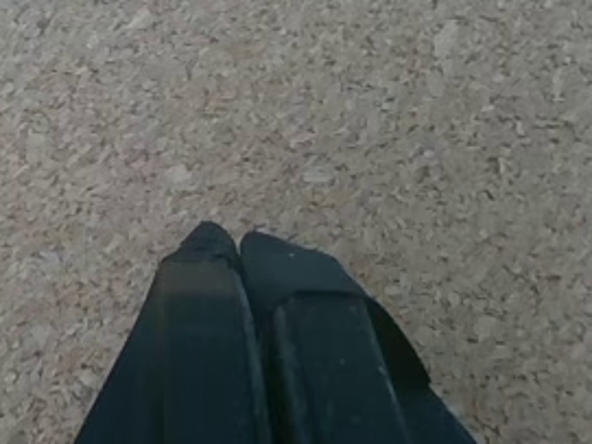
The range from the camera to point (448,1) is 14.0 cm.
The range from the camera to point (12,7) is 14.5 cm.
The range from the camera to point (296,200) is 11.6 cm.
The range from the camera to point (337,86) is 12.9 cm.
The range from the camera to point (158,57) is 13.4 cm.
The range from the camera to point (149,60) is 13.5 cm.
